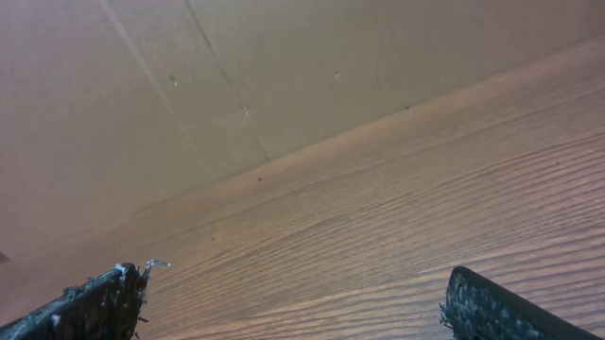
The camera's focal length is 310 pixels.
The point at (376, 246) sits 33.1 centimeters from the camera.
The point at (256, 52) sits 56.2 centimeters from the camera.
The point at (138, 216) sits 71.0 centimeters from the camera.
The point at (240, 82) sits 58.9 centimeters from the camera.
